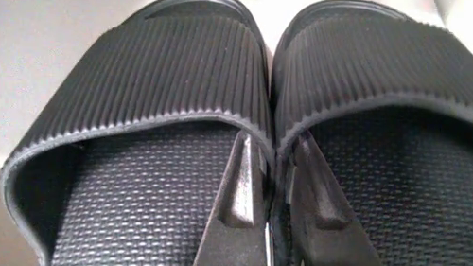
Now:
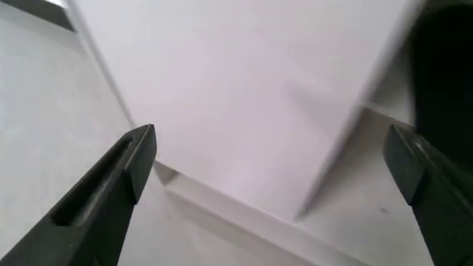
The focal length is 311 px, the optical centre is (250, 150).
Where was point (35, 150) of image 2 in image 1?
out of view
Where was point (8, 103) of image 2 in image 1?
out of view
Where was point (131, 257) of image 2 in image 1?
out of view
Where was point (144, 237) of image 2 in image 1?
out of view
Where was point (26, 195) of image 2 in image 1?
out of view
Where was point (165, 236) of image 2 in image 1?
out of view
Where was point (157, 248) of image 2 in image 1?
out of view
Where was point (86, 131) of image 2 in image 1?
out of view
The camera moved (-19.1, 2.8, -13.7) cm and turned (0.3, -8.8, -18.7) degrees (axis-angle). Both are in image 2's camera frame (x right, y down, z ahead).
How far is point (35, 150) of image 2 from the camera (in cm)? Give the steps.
In image 1: out of view, so can't triangulate
Estimated depth ≈ 60.8 cm
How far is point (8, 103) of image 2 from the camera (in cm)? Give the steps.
In image 1: out of view, so can't triangulate
Estimated depth ≈ 66.2 cm
